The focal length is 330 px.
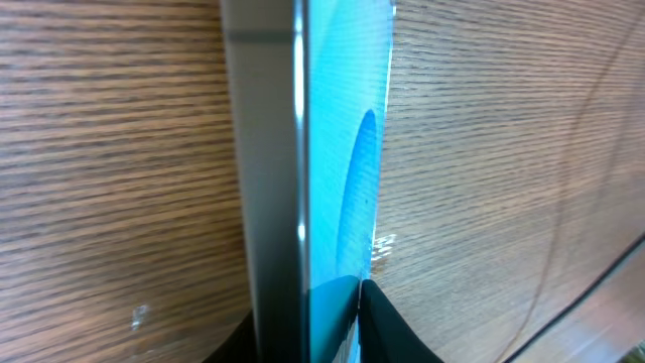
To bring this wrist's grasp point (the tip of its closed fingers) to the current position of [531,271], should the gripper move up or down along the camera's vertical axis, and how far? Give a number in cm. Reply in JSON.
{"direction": "down", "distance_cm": 2.5}

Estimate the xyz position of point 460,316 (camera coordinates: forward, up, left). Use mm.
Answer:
(187, -77, -79)

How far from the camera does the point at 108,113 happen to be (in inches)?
2.69

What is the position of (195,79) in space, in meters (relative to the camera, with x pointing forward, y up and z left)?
(0.073, 0.023, 0.029)

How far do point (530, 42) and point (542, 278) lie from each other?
17.7 centimetres

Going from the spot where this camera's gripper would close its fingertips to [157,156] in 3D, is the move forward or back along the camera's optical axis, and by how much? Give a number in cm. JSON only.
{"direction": "back", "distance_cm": 1.9}

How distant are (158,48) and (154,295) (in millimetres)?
64

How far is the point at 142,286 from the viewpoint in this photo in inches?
3.40

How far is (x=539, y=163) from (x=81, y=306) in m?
0.194

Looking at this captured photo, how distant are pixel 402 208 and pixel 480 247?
0.069m

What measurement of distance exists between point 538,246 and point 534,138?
0.285ft

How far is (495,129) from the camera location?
0.445 feet

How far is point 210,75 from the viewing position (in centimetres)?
7.5

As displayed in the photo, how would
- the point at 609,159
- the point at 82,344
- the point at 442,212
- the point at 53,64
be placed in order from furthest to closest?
the point at 609,159 > the point at 442,212 > the point at 82,344 > the point at 53,64

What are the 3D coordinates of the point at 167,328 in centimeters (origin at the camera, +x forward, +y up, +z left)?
(9.5, -4.3, 4.5)

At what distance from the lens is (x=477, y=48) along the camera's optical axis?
4.46 inches

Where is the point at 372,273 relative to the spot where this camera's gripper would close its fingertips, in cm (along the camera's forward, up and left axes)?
(3.6, -0.3, -2.1)

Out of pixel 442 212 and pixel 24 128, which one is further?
pixel 442 212

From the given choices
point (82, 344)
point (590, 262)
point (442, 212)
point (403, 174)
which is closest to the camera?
point (82, 344)

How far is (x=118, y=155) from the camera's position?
72 millimetres

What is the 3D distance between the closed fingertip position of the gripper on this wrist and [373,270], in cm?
4.2

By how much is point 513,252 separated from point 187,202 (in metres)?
0.183

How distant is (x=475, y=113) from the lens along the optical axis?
12.5 cm

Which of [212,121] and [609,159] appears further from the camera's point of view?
[609,159]

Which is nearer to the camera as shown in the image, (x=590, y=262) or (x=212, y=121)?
(x=212, y=121)

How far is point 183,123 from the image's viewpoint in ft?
0.249

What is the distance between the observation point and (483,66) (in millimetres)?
118
